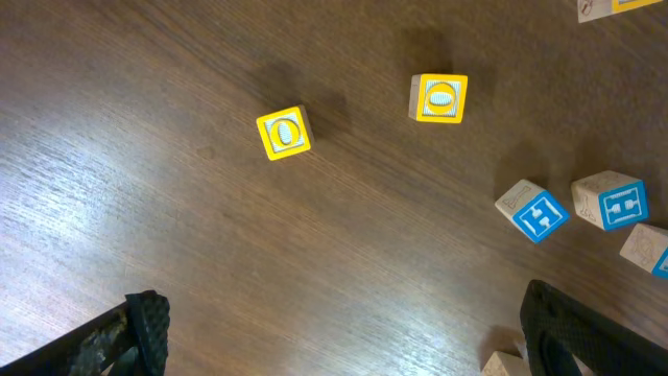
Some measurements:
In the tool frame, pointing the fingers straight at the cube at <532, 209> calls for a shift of 141 millimetres to the right and 46 millimetres down.
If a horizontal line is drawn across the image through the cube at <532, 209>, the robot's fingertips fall below it.
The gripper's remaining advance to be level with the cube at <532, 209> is 137 millimetres.
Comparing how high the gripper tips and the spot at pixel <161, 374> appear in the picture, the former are higher.
